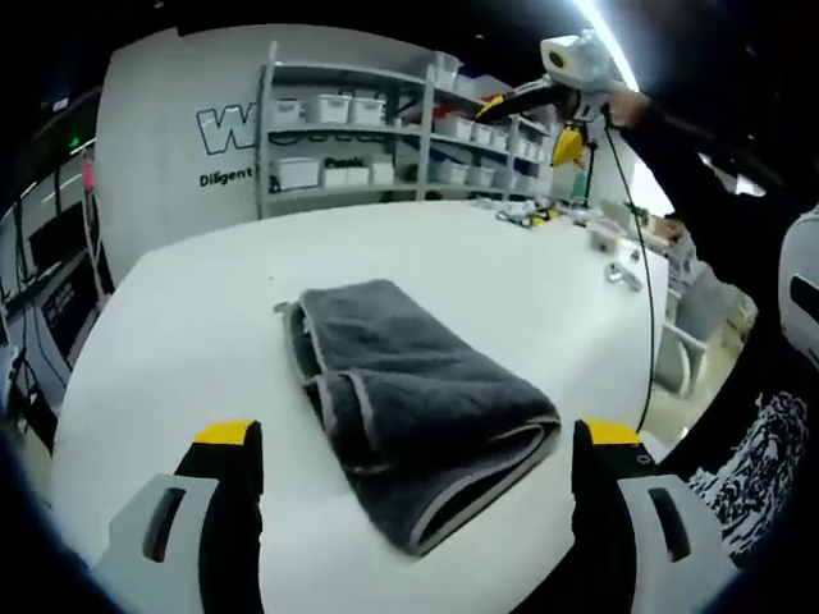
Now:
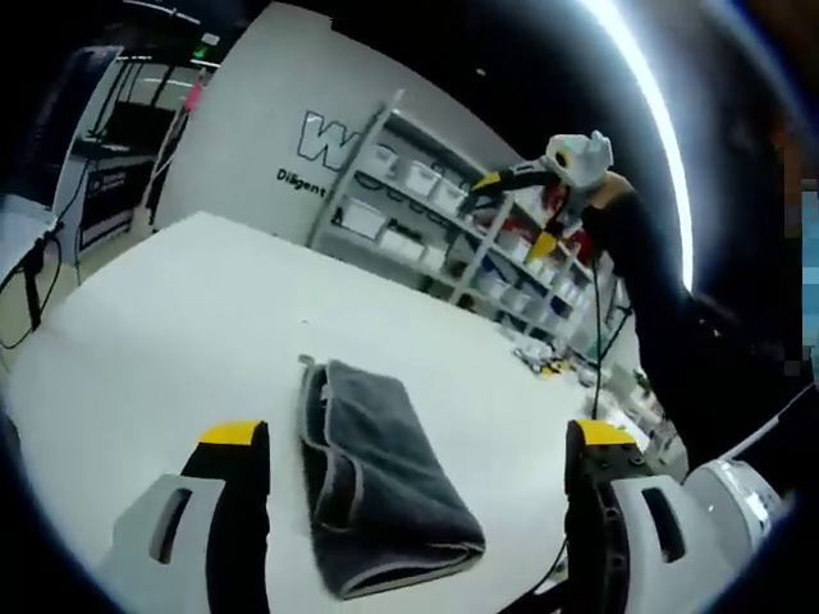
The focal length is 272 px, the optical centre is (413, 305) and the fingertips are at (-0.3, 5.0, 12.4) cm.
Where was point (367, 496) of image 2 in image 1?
[383, 410]
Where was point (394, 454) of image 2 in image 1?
[405, 352]
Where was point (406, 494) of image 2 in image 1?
[433, 388]
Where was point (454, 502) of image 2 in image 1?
[499, 374]
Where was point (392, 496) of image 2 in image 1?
[415, 398]
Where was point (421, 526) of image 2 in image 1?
[468, 420]
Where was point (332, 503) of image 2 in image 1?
[342, 435]
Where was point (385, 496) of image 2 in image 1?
[405, 401]
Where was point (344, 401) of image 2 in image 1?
[330, 322]
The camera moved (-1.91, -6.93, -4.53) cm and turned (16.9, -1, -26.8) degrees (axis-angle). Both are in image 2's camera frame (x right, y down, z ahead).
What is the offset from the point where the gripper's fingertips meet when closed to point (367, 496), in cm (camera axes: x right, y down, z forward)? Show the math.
In image 1: (383, 410)
Lens distortion: too large to triangulate
Depth by eye ≈ 18.9 cm
Right of the camera ≈ -4.0 cm
Down from the camera ≈ 16.4 cm
From the fingertips = (right, down, depth) − fingertips = (-4.0, 16.4, 18.9) − (-0.3, 5.0, 12.4) = (-3.7, 11.4, 6.5) cm
Between the fingers? no
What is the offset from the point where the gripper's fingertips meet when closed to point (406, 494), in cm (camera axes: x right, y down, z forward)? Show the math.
In image 1: (433, 388)
Lens distortion: large, but it has little effect on this depth
With the camera's turn undone = (433, 388) rotated by (-16.9, 1, 26.8) degrees = (375, 486)
Disparity in x = 375 − 406 = -31 px
Pixels from centre = 375 − 413 = -38 px
Depth = (focal length × move right − pixels from centre × move ahead) ÷ disparity = (272 × (-1.91) − (-38) × (-4.53)) ÷ (-31) = (-519.52 − 172.14) ÷ (-31) = -691.66 ÷ (-31) = 22.3 cm
Right of the camera ≈ -0.8 cm
Down from the camera ≈ 18.8 cm
From the fingertips = (right, down, depth) − fingertips = (-0.8, 18.8, 22.3) − (-0.3, 5.0, 12.4) = (-0.5, 13.8, 9.9) cm
Between the fingers? no
